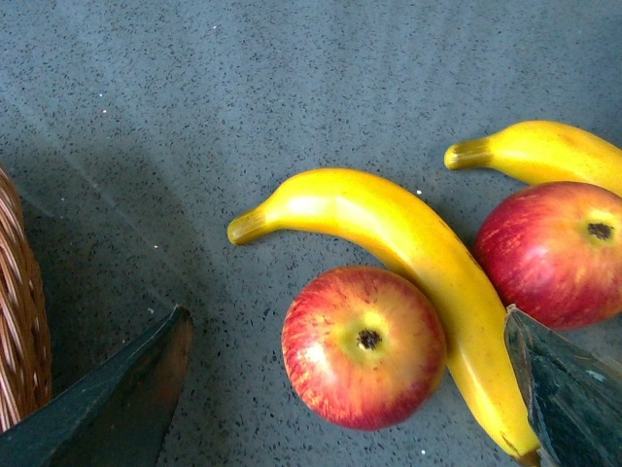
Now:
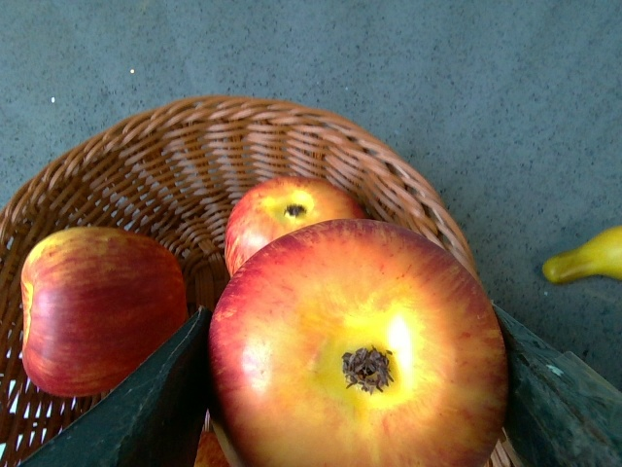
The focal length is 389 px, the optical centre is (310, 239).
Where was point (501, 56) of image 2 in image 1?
[230, 20]
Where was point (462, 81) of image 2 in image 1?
[184, 49]
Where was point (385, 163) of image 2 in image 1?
out of view
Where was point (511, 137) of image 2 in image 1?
[224, 101]
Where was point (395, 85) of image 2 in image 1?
[114, 61]
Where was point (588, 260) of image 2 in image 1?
[260, 214]
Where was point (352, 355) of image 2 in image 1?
moved
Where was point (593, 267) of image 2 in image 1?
[265, 220]
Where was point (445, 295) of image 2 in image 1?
moved
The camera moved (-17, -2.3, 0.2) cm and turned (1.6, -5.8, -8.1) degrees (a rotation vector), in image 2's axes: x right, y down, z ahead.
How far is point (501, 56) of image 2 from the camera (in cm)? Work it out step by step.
In image 1: (230, 20)
Lens distortion: small
Corrected for the turn = (230, 20) rotated by (-1.6, 5.8, 8.1) degrees = (301, 30)
Disparity in x = 301 − 501 = -200 px
Pixels from centre = 301 − 310 = -9 px
Depth = (focal length × move right − pixels from centre × move ahead) / disparity = (389 × (-17) − (-9) × 0.2) / (-200) = (-6613 − (-1.8)) / (-200) = -6611.2 / (-200) = 33.1 cm
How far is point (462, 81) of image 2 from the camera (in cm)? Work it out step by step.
In image 1: (184, 49)
Lens distortion: small
Corrected for the turn = (184, 49) rotated by (-1.6, 5.8, 8.1) degrees = (253, 54)
Disparity in x = 253 − 462 = -209 px
Pixels from centre = 253 − 310 = -57 px
Depth = (focal length × move right − pixels from centre × move ahead) / disparity = (389 × (-17) − (-57) × 0.2) / (-209) = (-6613 − (-11.4)) / (-209) = -6601.6 / (-209) = 31.6 cm
